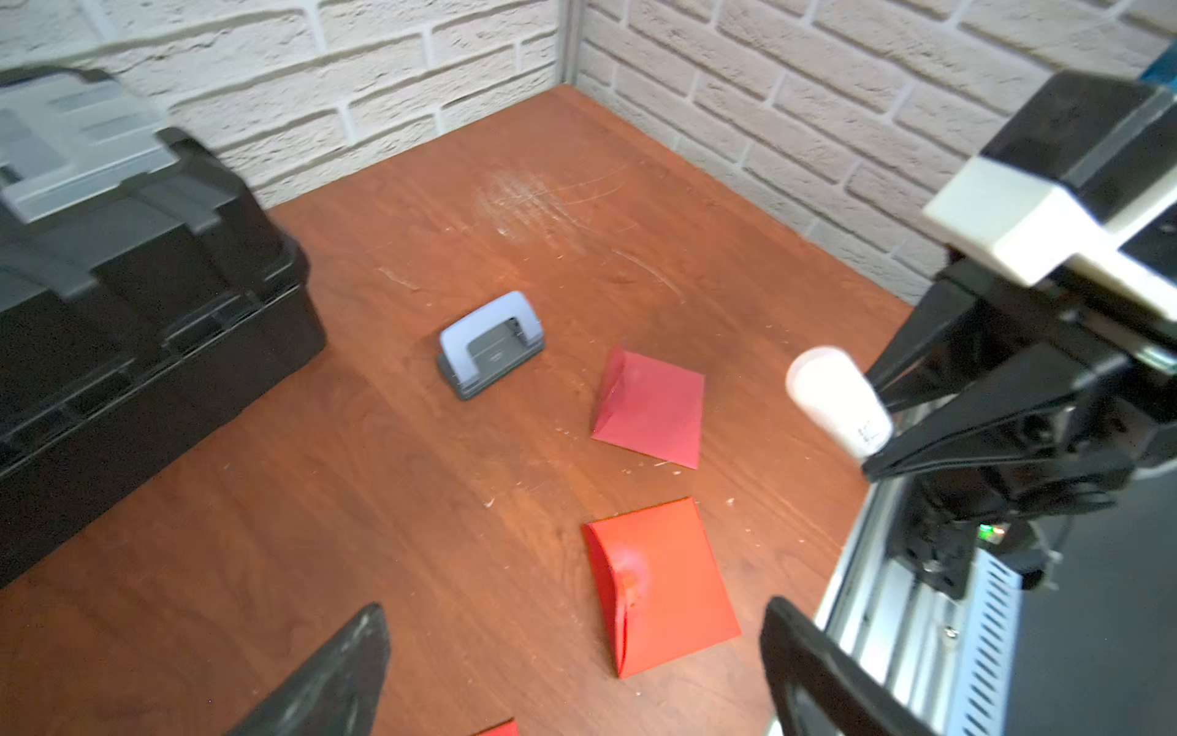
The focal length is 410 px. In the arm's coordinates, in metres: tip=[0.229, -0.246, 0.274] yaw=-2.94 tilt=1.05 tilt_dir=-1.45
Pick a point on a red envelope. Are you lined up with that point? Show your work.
Red envelope: at (668, 611)
Where the gripper would land if lowered straight down: (533, 652)
Offset right in the picture ≈ 0.109 m
Offset up in the picture ≈ 0.027 m
Picture right, in the arm's axes = (cos(yaw), sin(yaw)) = (cos(-2.94), sin(-2.94)) = (-0.980, -0.200)
Picture up, in the arm's axes = (-sin(yaw), cos(yaw)) = (0.200, -0.980)
Move = offset right × picture right + offset up × picture up = 0.109 × (-0.980, -0.200) + 0.027 × (0.200, -0.980) = (-0.101, -0.048) m
Goal = tip + move = (0.229, -0.246) + (-0.101, -0.048) = (0.128, -0.294) m
Length of the move = √((-0.101)² + (-0.048)²) = 0.112 m
Lined up (within 0.02 m)? 0.112 ≥ 0.02, so no
